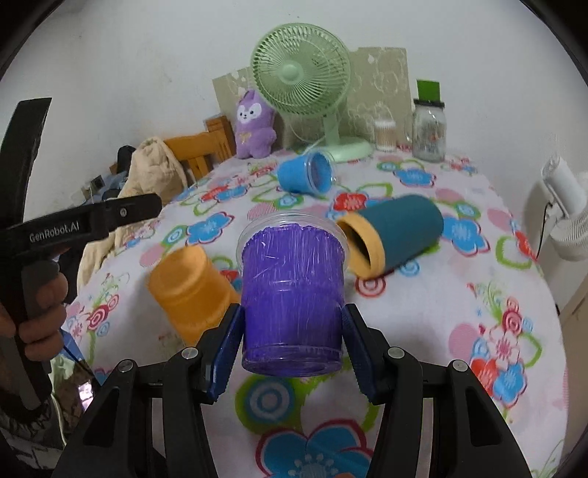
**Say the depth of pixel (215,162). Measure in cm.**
~79.8 cm

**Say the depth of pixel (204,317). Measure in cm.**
~15.0 cm

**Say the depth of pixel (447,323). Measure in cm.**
~15.4 cm

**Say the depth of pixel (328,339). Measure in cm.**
~9.4 cm

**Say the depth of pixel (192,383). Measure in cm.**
~6.1 cm

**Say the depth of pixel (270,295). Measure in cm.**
~10.1 cm

